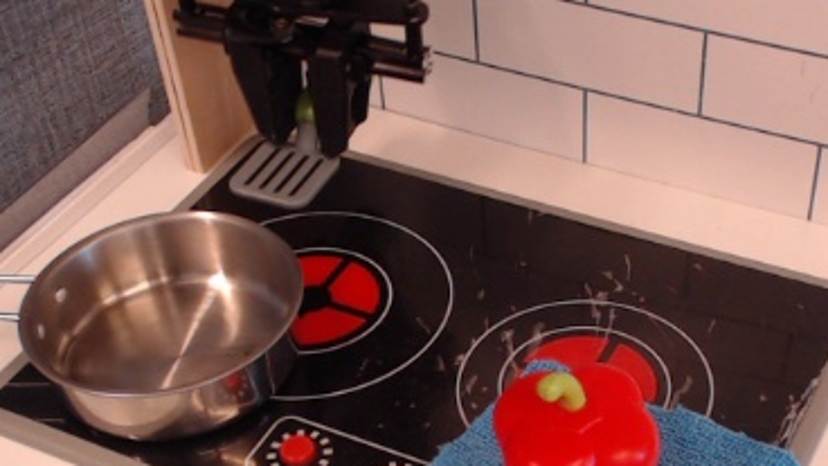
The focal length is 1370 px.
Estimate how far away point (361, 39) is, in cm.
50.6
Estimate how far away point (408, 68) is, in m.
0.502
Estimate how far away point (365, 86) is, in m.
0.535
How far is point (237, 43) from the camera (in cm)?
50.7
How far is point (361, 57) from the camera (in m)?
0.505
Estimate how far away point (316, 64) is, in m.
0.502
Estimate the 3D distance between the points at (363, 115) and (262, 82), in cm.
4.5
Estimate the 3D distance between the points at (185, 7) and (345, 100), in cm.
7.1
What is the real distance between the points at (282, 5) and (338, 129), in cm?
5.3
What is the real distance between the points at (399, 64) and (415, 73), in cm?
0.7
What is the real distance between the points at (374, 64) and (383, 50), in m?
0.006
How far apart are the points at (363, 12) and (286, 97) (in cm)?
6.6
